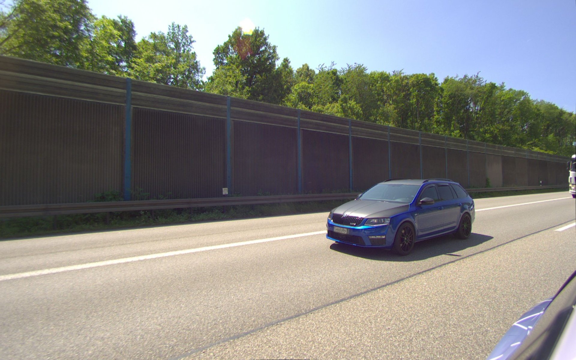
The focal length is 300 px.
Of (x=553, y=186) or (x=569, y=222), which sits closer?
(x=569, y=222)

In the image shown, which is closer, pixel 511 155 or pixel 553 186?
pixel 511 155

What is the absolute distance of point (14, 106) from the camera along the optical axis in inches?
355

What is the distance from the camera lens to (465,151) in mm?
26690

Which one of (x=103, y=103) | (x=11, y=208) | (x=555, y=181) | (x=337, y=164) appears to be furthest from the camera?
(x=555, y=181)

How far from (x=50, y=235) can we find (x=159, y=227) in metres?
2.65

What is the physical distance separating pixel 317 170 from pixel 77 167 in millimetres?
10698

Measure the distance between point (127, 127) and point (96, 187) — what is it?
2302mm

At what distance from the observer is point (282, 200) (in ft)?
42.8

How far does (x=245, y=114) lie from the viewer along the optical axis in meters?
13.8

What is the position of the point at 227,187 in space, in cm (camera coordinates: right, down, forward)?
(-250, 45, 1311)

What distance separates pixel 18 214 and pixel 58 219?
3.50 ft

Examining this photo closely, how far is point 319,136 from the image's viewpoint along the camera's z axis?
16366 millimetres

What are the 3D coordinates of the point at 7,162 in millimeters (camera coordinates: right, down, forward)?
(-8279, -412, 8918)

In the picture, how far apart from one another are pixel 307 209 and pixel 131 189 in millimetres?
7167

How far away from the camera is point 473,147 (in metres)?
27.8

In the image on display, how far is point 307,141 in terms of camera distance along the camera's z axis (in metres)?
15.9

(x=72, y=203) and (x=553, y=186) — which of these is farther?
(x=553, y=186)

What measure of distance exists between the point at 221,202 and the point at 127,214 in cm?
318

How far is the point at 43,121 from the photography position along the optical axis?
941cm

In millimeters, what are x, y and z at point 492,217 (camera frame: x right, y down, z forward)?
(7793, 1465, 11165)

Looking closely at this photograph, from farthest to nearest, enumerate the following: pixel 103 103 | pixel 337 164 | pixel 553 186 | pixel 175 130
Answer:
1. pixel 553 186
2. pixel 337 164
3. pixel 175 130
4. pixel 103 103

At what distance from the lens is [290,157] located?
49.7 ft
